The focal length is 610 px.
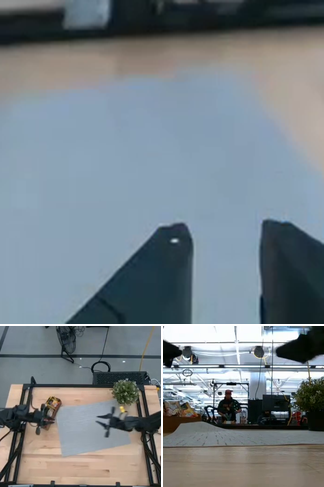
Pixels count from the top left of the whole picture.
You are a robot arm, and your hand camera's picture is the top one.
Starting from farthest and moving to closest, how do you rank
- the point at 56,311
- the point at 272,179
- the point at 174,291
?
the point at 272,179, the point at 56,311, the point at 174,291

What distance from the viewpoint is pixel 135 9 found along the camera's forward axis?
69.7 centimetres

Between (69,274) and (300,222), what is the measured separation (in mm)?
163

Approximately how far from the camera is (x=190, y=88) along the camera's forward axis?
0.592m

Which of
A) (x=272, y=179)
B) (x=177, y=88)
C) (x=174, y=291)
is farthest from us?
(x=177, y=88)

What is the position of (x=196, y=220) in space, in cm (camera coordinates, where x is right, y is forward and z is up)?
(2.4, 43.1, -4.1)

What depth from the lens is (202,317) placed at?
0.359m

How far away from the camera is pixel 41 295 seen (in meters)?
0.379

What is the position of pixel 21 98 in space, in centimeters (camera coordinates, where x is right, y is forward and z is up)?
(-13.8, 59.0, 6.3)

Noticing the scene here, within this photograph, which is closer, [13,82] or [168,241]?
[168,241]

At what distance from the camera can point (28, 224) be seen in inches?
17.08

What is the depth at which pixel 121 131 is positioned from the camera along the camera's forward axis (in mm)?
531

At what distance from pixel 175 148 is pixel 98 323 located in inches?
17.33

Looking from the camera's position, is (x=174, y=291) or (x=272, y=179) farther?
(x=272, y=179)

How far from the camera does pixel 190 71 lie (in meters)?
0.623

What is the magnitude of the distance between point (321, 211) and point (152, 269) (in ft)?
1.204

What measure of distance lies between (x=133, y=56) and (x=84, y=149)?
0.184 metres

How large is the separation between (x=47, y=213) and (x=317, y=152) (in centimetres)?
22.2

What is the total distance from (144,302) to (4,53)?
25.46 inches

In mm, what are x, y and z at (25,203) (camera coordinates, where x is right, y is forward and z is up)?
(-102, 454, -31)

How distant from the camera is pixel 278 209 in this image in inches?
17.21

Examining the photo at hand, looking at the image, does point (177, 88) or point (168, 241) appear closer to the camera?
point (168, 241)

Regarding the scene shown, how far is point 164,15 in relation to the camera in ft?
2.314
